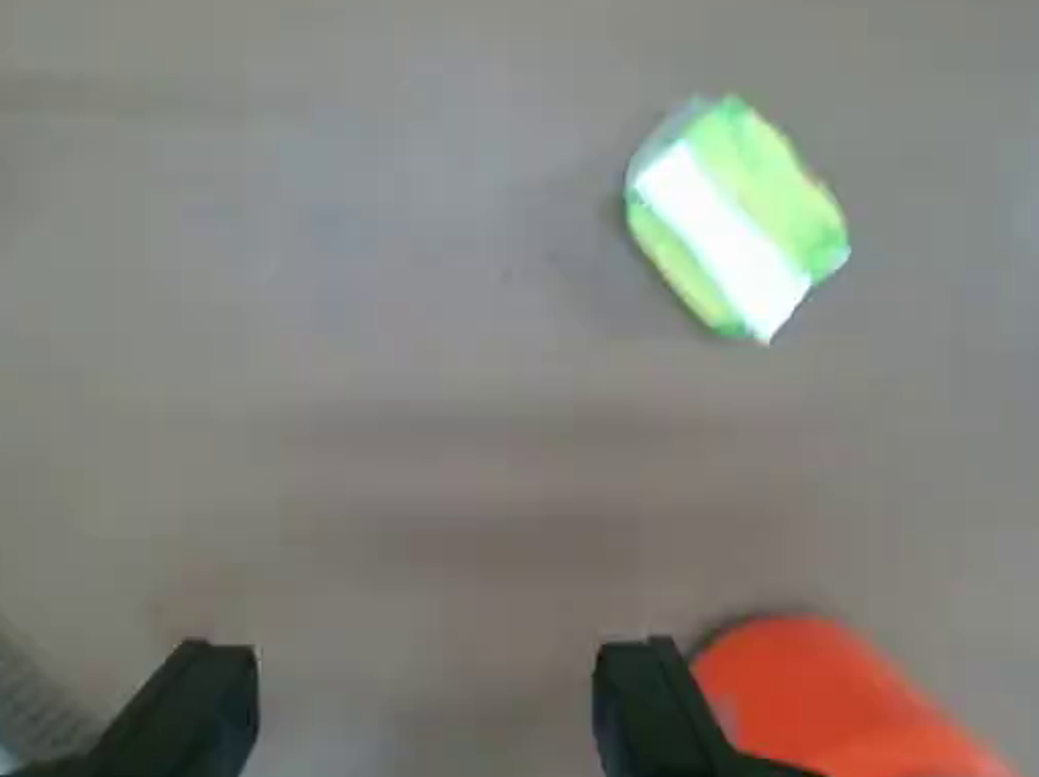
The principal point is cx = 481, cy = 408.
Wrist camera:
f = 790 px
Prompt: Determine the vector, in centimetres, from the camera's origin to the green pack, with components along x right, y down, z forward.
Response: (16.3, -12.3, 50.5)

